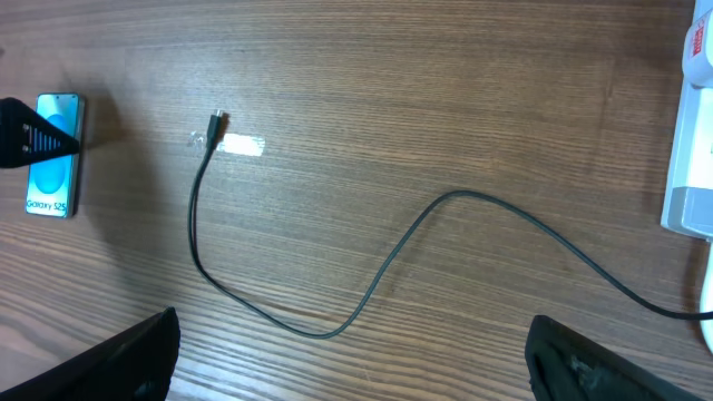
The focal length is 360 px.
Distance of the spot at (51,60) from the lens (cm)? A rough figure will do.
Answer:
44 cm, roughly.
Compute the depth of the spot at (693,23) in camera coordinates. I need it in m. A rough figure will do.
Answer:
Around 0.25 m.
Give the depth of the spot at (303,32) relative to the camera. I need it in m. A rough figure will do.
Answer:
The spot at (303,32) sits about 0.35 m away.
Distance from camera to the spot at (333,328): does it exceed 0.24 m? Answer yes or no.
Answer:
Yes
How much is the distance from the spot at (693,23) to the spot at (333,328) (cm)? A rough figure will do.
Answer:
roughly 36 cm
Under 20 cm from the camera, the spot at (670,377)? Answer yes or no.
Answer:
No
